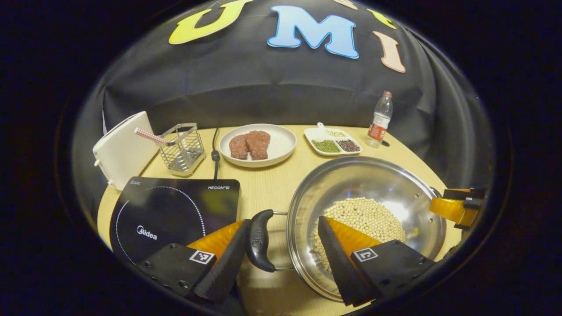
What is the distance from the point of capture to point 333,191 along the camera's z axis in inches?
8.77

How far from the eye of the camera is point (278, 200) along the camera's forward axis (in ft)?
0.826

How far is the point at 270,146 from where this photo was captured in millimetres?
391

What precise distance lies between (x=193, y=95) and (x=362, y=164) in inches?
22.30

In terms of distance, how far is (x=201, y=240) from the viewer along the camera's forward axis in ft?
0.288

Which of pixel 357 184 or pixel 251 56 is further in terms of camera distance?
pixel 251 56

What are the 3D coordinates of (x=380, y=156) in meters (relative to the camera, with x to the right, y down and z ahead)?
(0.326, -0.016, 0.380)

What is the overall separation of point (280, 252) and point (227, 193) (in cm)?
13.1

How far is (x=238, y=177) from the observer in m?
0.296

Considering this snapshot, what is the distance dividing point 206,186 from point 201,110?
1.292 ft

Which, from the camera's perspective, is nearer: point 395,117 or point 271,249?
point 271,249

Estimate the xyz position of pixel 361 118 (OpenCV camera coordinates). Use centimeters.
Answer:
(35.5, -21.1, 52.2)

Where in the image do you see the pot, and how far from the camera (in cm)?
[373, 189], 22.9 cm

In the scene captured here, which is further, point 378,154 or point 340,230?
point 378,154

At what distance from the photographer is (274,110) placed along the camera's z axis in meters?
0.479

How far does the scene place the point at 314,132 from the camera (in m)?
0.446

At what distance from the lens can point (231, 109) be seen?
0.457 metres

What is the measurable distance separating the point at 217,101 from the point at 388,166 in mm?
548
